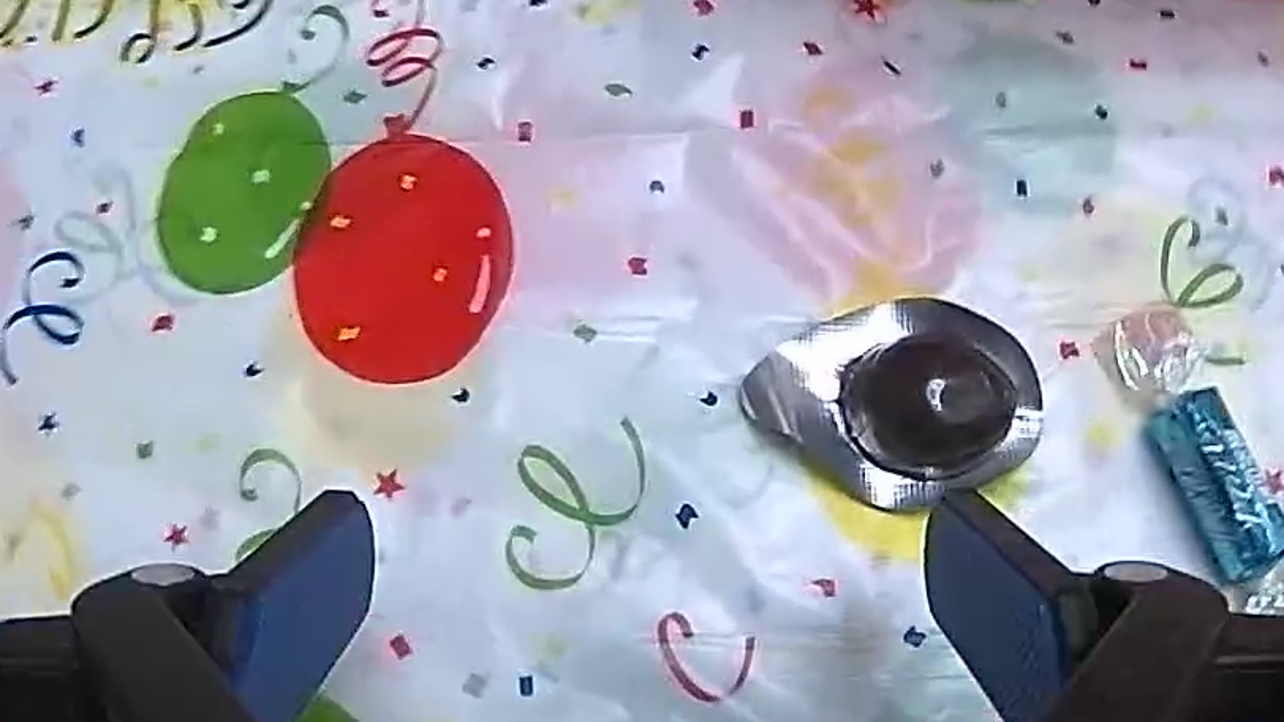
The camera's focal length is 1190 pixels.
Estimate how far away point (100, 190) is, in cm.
21.8
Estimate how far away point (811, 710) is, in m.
0.176
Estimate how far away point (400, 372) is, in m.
0.202
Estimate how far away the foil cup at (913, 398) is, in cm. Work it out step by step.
Physical span ~ 4.4 cm
Opposite edges: (793, 451), (1025, 350)
Apparent span = sqrt((1025 - 793)**2 + (451 - 350)**2) = 253 px
Depth = focal length * physical span / apparent span = 1190 * 4.4 / 253 = 20.7 cm
